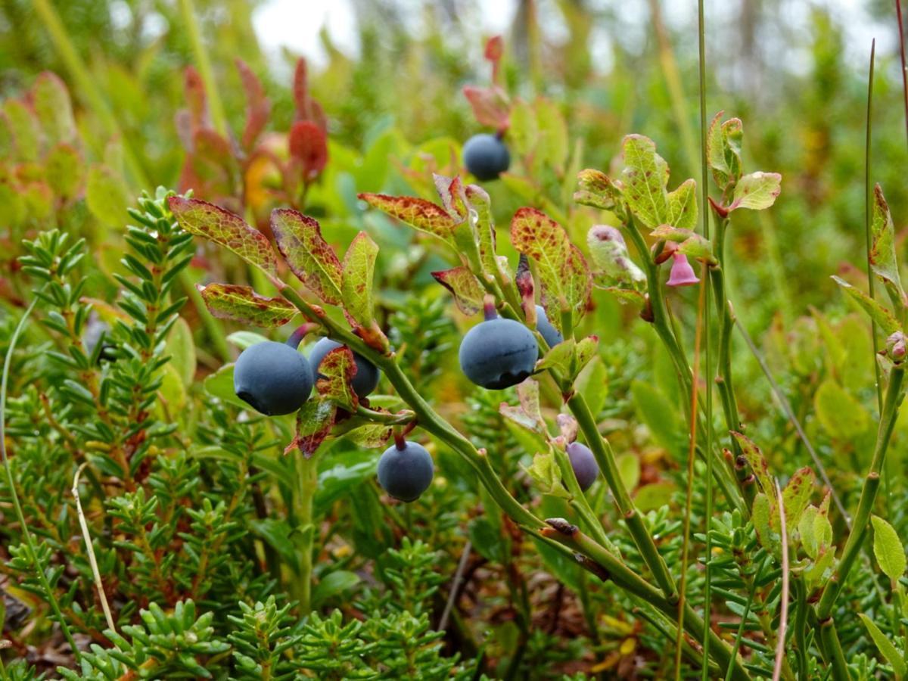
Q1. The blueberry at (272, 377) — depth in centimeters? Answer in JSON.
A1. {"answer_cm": 12.7}

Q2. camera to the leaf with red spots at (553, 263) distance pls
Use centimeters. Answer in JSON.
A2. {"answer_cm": 13.8}

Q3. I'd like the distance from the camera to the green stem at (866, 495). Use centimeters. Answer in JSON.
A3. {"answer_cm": 13.7}

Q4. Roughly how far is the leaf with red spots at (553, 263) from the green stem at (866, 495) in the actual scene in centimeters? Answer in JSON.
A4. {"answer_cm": 4.0}

